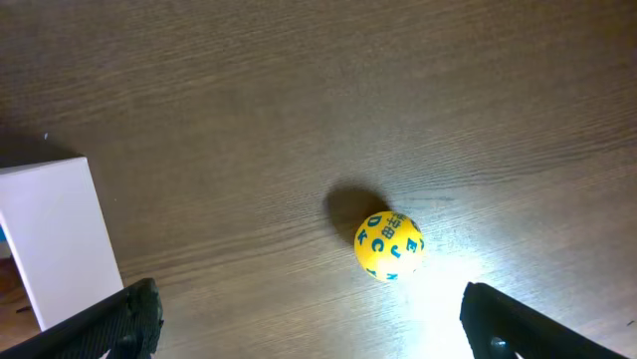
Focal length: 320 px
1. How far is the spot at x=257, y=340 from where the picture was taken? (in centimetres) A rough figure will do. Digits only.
35
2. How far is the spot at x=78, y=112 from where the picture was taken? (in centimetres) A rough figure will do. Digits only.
28
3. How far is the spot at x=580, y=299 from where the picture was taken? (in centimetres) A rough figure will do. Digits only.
40
